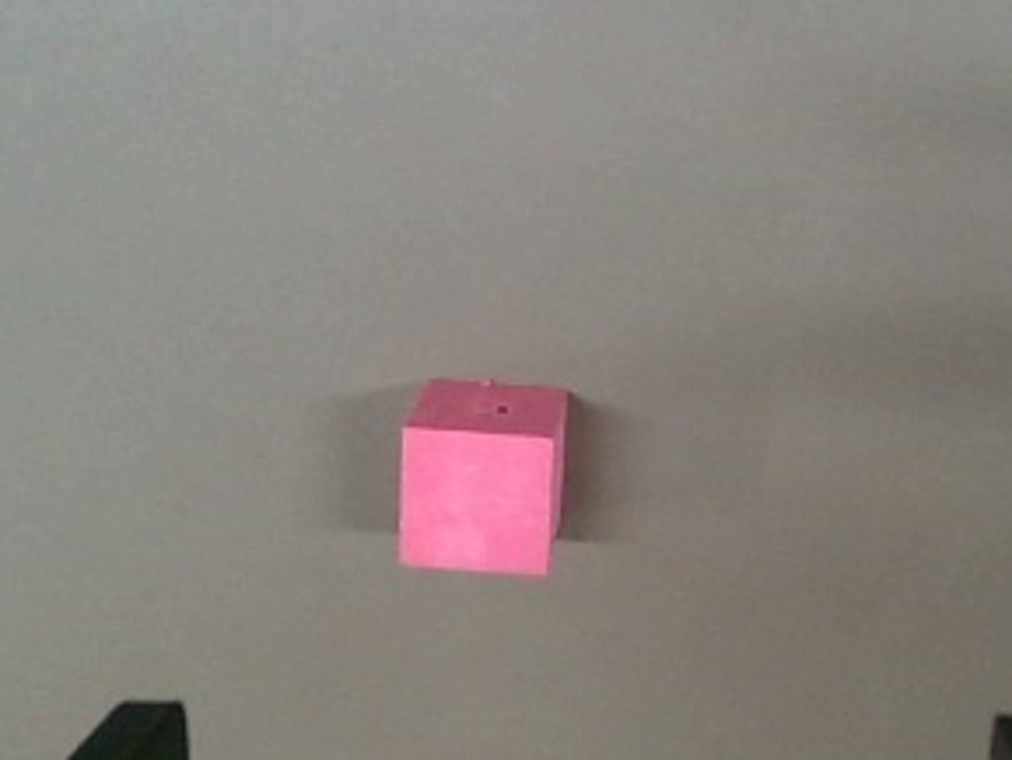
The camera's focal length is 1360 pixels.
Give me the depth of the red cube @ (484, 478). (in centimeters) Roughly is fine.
That's 53 cm.
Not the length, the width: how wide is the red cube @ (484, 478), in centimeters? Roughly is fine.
Something like 6 cm.
